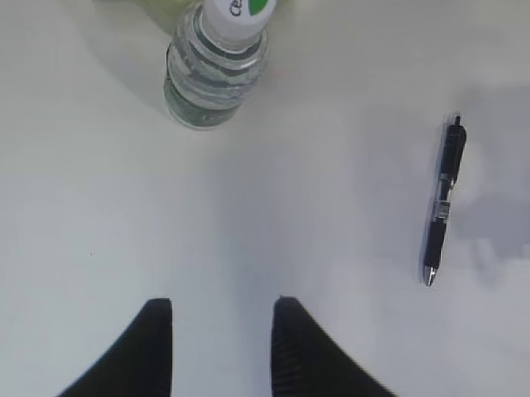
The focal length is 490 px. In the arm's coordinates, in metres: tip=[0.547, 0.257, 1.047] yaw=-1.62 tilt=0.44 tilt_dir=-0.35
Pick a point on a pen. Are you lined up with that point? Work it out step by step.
Pen: at (456, 133)
Going straight down, the gripper lands at: (170, 267)
Error right in the image ≈ 0.243 m
Error up in the image ≈ 0.114 m
Image right, in the arm's axes = (cos(yaw), sin(yaw)) = (cos(-1.62), sin(-1.62)) = (-0.049, -0.999)
Image up, in the arm's axes = (-sin(yaw), cos(yaw)) = (0.999, -0.049)
Move = error right * image right + error up * image up = 0.243 * (-0.049, -0.999) + 0.114 * (0.999, -0.049) = (0.102, -0.248) m
Target = tip + move = (0.547, 0.257) + (0.102, -0.248) = (0.649, 0.009) m
Length of the move = sqrt(0.102^2 + (-0.248)^2) = 0.268 m
Lined up (within 0.02 m)? 0.268 >= 0.02, so no
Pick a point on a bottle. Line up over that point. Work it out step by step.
Bottle: at (218, 48)
Going straight down, the gripper lands at: (170, 267)
Error right in the image ≈ 0.016 m
Error up in the image ≈ 0.124 m
Image right, in the arm's axes = (cos(yaw), sin(yaw)) = (cos(-1.62), sin(-1.62)) = (-0.049, -0.999)
Image up, in the arm's axes = (-sin(yaw), cos(yaw)) = (0.999, -0.049)
Move = error right * image right + error up * image up = 0.016 * (-0.049, -0.999) + 0.124 * (0.999, -0.049) = (0.123, -0.022) m
Target = tip + move = (0.547, 0.257) + (0.123, -0.022) = (0.670, 0.235) m
Length of the move = sqrt(0.123^2 + (-0.022)^2) = 0.125 m
Lined up before the move (within 0.02 m)? 0.125 >= 0.02, so no
